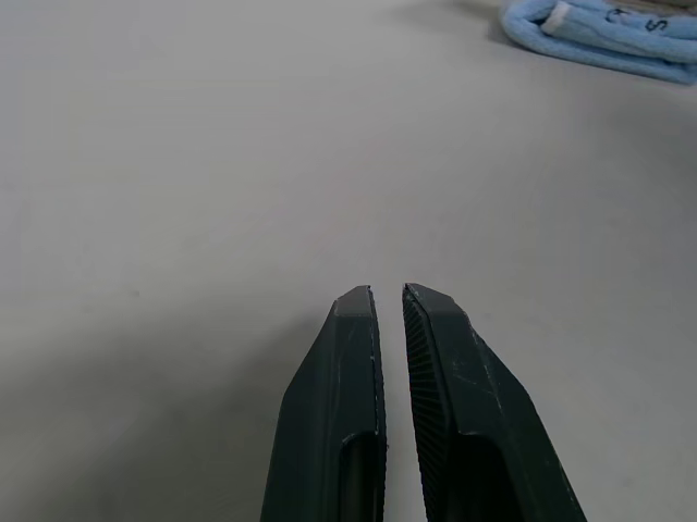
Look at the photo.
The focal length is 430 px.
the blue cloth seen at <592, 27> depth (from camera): 327 millimetres
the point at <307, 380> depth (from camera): 67 millimetres
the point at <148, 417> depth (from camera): 97 millimetres
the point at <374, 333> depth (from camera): 74 millimetres
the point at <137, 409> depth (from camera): 98 millimetres
